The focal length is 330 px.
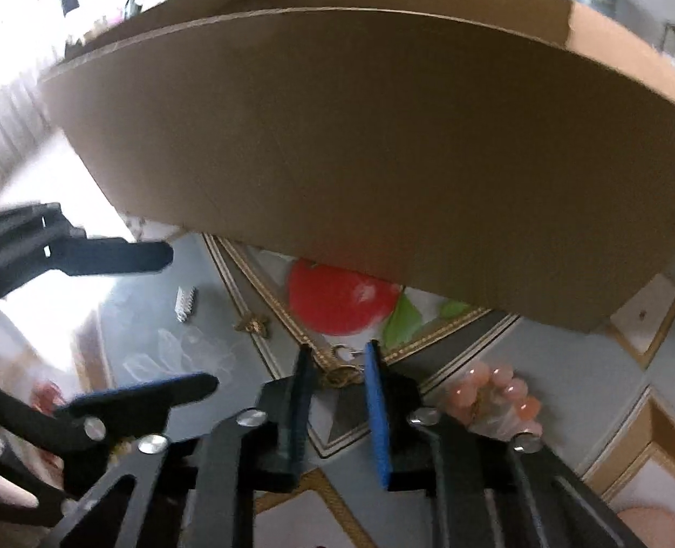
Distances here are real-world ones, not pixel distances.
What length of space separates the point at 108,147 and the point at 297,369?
0.143 metres

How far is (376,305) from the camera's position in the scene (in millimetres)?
142

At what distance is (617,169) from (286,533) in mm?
153

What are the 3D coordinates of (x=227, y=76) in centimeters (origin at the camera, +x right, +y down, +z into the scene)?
(-3.1, -5.6, 7.8)

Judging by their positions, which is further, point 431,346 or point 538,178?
point 431,346

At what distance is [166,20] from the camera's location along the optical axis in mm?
167

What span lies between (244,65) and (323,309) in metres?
0.101

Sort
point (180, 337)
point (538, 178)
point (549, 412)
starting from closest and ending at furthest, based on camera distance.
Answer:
point (538, 178) → point (549, 412) → point (180, 337)

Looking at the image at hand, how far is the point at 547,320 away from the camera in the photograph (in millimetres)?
124

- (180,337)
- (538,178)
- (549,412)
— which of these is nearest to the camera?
(538,178)

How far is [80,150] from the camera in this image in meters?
0.142

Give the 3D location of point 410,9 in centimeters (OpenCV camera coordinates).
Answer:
(5.8, -21.5, 20.1)

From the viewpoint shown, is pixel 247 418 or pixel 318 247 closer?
pixel 247 418

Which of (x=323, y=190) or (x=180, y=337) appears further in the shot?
(x=180, y=337)

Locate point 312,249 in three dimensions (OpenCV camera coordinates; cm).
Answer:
(-1.1, -1.1, 14.6)

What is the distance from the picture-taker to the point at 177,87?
0.280 feet

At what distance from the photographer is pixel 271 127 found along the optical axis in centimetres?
9.1

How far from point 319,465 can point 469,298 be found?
9.1 centimetres

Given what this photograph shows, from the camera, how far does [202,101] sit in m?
0.089

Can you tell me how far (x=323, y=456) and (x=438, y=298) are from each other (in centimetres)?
8.1

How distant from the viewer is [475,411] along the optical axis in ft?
0.365

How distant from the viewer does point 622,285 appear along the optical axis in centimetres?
8.8

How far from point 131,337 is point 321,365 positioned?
3.83 inches
